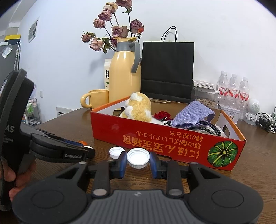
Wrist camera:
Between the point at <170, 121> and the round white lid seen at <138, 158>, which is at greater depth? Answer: the point at <170, 121>
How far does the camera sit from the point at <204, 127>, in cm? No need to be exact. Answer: approx. 26 centimeters
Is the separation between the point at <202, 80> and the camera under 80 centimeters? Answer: yes
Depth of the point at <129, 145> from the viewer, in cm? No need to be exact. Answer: approx. 27 centimeters
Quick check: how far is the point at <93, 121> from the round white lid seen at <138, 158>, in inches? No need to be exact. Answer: approx. 7 inches
